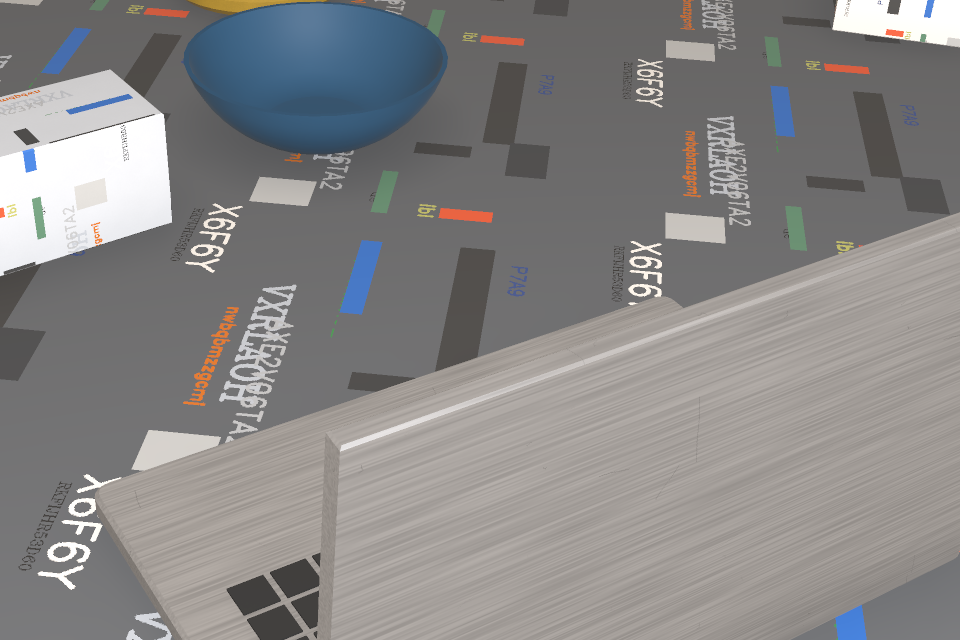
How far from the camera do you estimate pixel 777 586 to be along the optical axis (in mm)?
585

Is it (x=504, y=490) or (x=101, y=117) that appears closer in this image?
(x=504, y=490)

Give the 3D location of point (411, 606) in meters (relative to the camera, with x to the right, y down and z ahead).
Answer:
(-0.020, 0.085, 0.458)

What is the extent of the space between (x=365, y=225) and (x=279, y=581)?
0.29m

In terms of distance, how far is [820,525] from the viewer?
0.57 meters

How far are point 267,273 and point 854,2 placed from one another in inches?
20.03

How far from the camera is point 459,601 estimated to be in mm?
471

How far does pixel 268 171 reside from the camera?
2.998ft

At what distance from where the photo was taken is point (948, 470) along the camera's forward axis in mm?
606

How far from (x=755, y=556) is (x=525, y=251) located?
1.073 ft

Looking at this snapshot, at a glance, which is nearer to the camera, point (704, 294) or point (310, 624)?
point (310, 624)

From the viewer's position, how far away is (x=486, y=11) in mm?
1116

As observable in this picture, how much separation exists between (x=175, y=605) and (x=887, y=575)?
0.29m

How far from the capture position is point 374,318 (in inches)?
31.30

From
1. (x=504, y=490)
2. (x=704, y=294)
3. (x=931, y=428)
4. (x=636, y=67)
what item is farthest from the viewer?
(x=636, y=67)

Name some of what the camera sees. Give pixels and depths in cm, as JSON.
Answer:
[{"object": "laptop", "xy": [594, 476], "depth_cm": 47.0}]

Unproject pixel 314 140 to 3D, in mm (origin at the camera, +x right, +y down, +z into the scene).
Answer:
(-95, -103, 890)

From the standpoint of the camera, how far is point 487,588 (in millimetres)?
475
